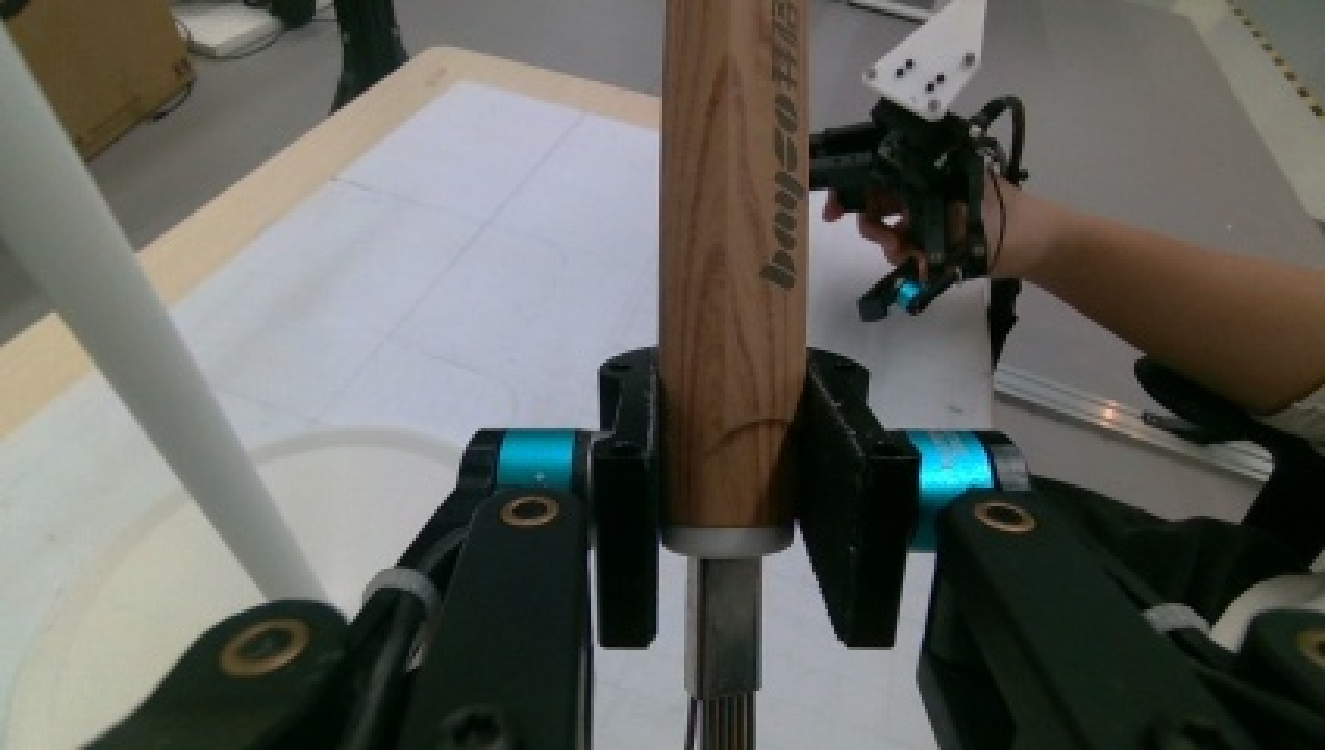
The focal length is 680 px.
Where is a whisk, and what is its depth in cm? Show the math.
Pixel: (735, 264)
Edge pixels: (660, 375), (804, 375)
Apparent size = 804 - 660 = 144 px
Physical size ~ 2.0 cm
Distance = focal length * physical size / apparent size = 680 * 2.0 / 144 = 9.4 cm
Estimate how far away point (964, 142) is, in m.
0.382
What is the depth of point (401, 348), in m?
0.420
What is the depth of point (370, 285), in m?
0.453
